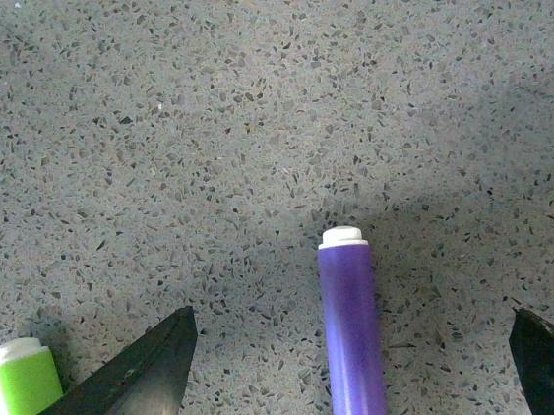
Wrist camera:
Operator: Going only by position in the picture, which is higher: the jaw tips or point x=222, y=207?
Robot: Point x=222, y=207.
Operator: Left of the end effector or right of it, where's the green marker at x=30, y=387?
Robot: Left.
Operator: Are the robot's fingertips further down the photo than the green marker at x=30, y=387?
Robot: No.
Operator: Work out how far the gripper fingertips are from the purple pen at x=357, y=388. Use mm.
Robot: About 23 mm.
